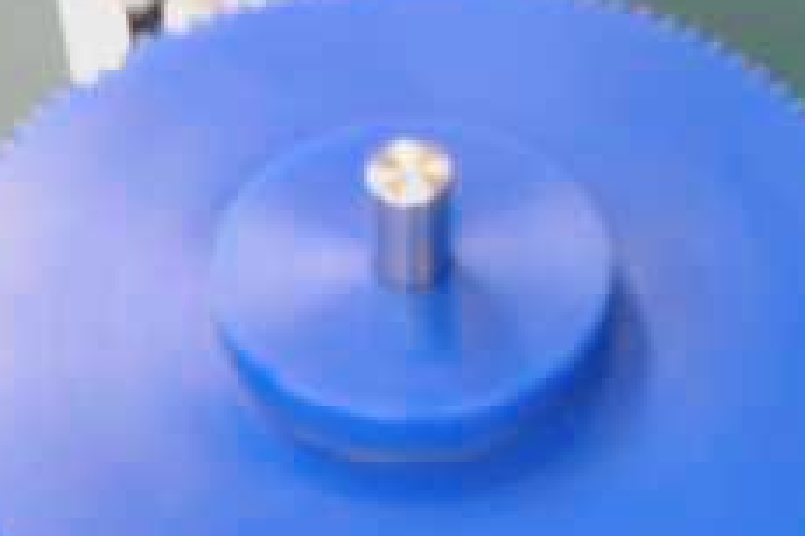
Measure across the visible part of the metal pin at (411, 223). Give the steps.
True size ≈ 2.0 cm
Opposite edges: (411, 141), (411, 292)
Size in pixels = 292 − 141 = 151 px
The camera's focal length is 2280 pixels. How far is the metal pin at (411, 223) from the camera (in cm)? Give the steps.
Distance from the camera = focal length × true size / size in pixels = 2280 × 2.0 / 151 = 30.2 cm
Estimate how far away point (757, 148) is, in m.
0.339
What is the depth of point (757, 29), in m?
0.429
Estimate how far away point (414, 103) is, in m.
0.351
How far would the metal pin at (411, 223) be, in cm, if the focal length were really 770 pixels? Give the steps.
Distance from the camera = focal length × true size / size in pixels = 770 × 2.0 / 151 = 10.2 cm
